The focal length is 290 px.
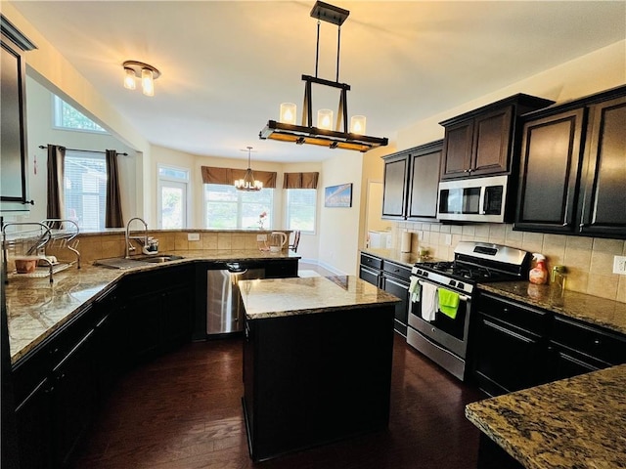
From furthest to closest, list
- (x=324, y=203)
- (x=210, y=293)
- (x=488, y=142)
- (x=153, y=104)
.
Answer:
1. (x=324, y=203)
2. (x=153, y=104)
3. (x=210, y=293)
4. (x=488, y=142)

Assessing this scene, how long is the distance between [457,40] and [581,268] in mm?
1968

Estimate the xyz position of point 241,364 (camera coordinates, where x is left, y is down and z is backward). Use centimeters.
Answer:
(67, 122, -275)

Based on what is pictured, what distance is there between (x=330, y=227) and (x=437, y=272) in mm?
4486

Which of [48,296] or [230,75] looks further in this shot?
[230,75]

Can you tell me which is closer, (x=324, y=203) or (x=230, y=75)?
(x=230, y=75)

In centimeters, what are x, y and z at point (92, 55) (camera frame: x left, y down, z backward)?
(192, -157, -256)

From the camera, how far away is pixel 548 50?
226 cm

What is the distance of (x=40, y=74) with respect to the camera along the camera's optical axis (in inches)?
89.8

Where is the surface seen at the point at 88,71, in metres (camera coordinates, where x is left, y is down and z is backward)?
(2.21, -1.61, -2.90)

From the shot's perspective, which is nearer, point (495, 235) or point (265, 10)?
point (265, 10)

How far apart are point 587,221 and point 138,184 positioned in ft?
21.0

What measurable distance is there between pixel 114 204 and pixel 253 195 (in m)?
3.37

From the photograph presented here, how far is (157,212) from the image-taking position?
21.8ft

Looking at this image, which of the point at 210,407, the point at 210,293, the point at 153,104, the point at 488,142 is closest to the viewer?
the point at 210,407

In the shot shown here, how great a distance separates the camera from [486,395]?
2.37m

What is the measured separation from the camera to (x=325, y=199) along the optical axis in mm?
7492

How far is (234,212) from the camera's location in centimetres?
812

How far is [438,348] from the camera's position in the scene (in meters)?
2.82

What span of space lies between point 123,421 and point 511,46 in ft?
12.6

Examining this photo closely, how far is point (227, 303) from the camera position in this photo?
3.21 meters

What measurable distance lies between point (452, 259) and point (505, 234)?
73 centimetres

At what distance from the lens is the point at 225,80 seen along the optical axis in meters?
3.02
